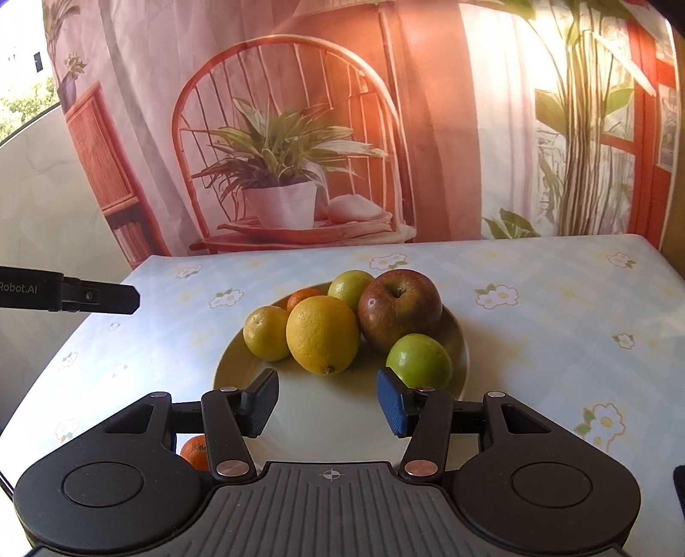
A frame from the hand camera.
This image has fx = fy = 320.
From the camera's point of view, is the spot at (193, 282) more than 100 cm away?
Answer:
no
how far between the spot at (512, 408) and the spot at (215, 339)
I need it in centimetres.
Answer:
about 30.1 cm
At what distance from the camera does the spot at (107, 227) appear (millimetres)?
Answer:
about 820 mm
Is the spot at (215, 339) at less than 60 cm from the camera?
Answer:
yes
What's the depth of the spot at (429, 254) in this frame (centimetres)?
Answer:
about 36.6 cm
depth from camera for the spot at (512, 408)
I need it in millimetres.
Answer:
about 76 mm
